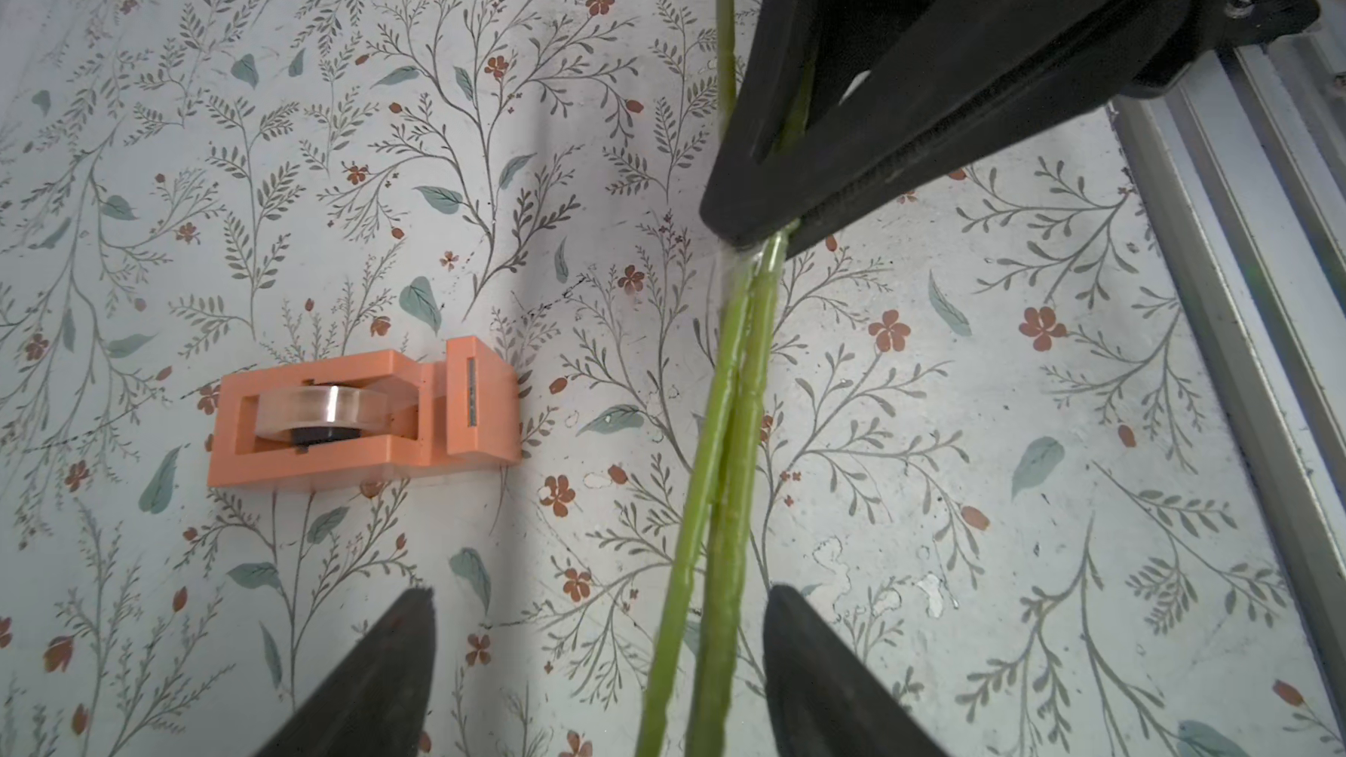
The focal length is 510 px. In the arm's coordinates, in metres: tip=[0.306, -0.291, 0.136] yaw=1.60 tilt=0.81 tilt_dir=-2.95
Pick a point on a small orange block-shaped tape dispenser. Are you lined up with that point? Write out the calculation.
Small orange block-shaped tape dispenser: pixel (453, 413)
Going straight down, the gripper lands at: (665, 555)
Offset right in the image ≈ -0.076 m
Offset up in the image ≈ 0.050 m
Image right, in the arm's axes = (cos(yaw), sin(yaw)) = (cos(1.60), sin(1.60)) = (-0.029, 1.000)
Image up, in the arm's axes = (-sin(yaw), cos(yaw)) = (-1.000, -0.029)
Move = offset right × image right + offset up × image up = -0.076 × (-0.029, 1.000) + 0.050 × (-1.000, -0.029) = (-0.048, -0.077) m
New position = tip + move = (0.306, -0.291) + (-0.048, -0.077) = (0.258, -0.368) m
Distance to move = √((-0.048)² + (-0.077)²) = 0.091 m
Lined up (within 0.02 m)? 0.091 ≥ 0.02, so no
